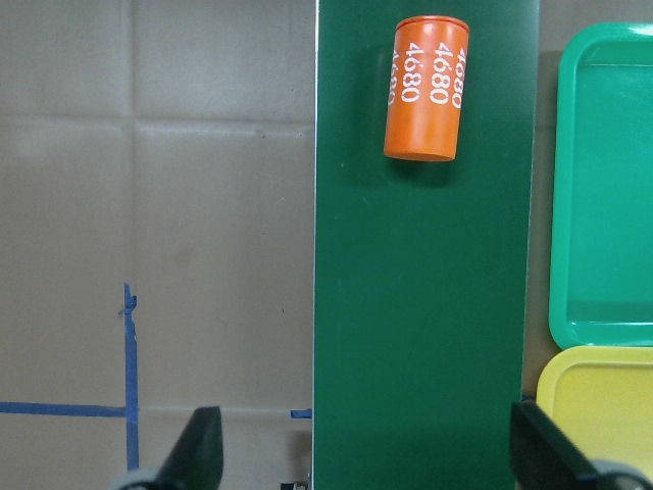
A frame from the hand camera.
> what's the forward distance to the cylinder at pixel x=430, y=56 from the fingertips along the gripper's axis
0.131 meters
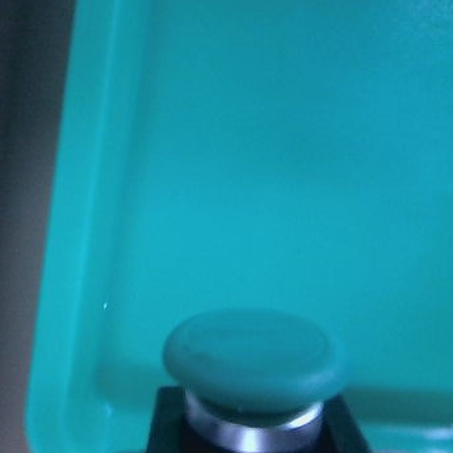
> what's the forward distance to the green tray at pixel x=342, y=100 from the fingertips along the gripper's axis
0.074 meters
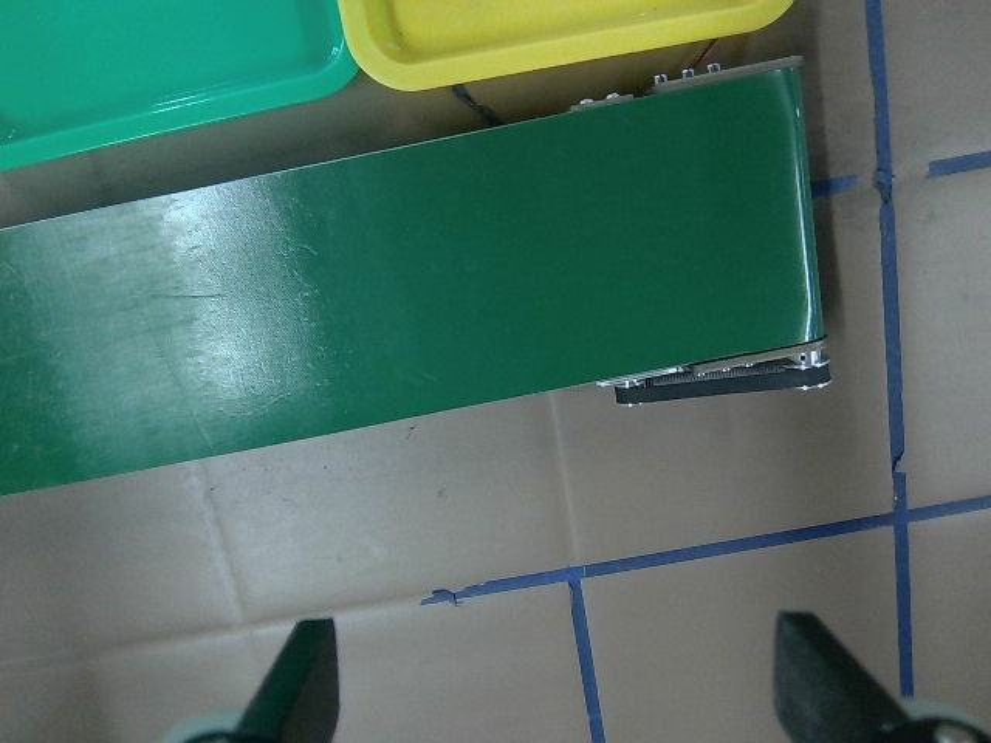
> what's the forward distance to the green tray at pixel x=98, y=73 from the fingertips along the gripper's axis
0.296 meters
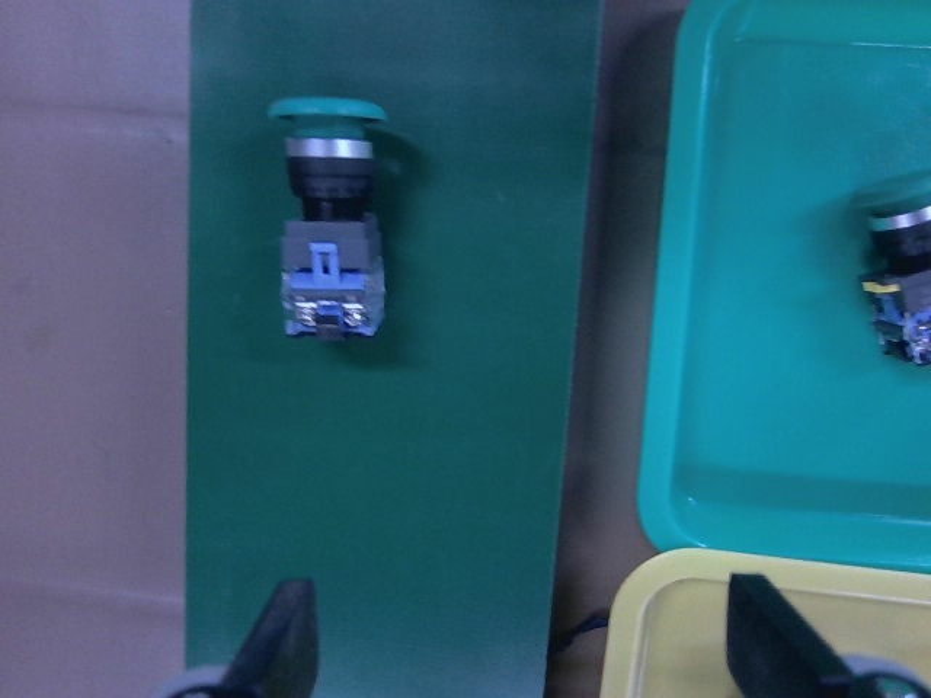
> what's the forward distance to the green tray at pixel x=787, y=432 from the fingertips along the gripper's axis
0.160 meters
